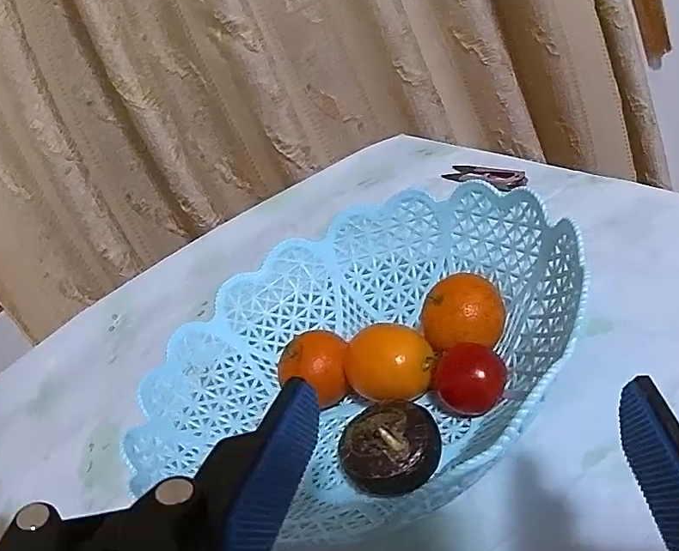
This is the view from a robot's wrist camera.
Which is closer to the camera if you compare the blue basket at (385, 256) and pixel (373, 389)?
Pixel (373, 389).
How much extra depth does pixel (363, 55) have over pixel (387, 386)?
About 58.3 cm.
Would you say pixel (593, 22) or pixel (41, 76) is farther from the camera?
Pixel (593, 22).
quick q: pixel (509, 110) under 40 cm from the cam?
Nope.
